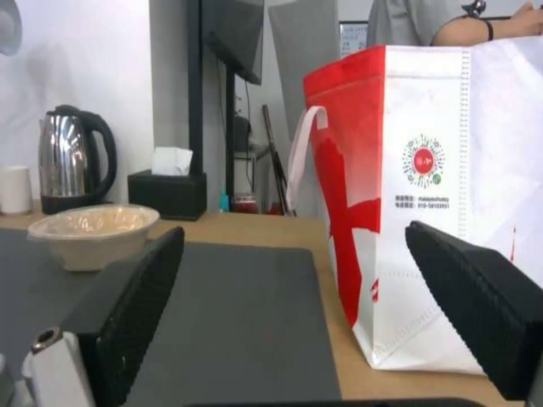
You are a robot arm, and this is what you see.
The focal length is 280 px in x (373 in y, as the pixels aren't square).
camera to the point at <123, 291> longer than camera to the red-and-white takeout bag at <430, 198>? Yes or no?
no
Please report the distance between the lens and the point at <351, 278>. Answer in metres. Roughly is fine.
Around 0.37 metres.
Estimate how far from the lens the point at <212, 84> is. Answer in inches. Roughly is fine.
About 51 inches from the camera.
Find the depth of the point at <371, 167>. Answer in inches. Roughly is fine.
Estimated at 13 inches.
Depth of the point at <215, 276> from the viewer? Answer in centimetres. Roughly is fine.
52 centimetres.
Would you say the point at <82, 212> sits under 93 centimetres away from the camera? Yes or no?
yes
